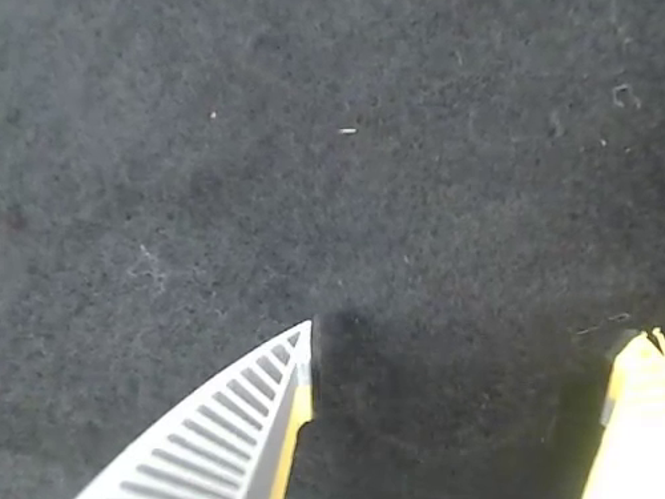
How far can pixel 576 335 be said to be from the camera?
12.7 cm

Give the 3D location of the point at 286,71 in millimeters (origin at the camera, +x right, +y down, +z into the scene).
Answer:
(-9, -36, 124)

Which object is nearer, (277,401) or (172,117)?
(277,401)

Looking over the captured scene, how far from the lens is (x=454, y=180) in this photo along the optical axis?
124 mm

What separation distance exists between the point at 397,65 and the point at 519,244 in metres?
0.044

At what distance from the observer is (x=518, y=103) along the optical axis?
0.122 m

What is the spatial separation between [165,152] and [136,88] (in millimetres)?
14

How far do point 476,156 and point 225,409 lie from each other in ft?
0.228

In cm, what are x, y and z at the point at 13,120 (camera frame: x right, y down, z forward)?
(-6.6, -2.7, 12.7)

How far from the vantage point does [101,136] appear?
12.7 cm

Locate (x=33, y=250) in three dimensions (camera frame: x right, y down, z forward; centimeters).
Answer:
(-6.3, 0.0, 13.1)

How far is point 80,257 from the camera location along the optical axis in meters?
0.131

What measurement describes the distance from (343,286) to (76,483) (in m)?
0.074

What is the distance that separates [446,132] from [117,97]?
6.8 cm

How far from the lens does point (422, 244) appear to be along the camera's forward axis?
0.126 m

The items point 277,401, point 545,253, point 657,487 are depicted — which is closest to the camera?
point 657,487

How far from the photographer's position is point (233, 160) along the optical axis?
126 millimetres

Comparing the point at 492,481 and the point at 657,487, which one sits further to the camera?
the point at 492,481

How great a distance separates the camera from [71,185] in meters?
0.129

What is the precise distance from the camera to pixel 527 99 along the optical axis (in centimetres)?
12.1

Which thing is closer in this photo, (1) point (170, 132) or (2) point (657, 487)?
(2) point (657, 487)

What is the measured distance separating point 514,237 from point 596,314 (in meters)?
0.024

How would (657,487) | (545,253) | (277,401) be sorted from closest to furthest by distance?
(657,487) < (277,401) < (545,253)
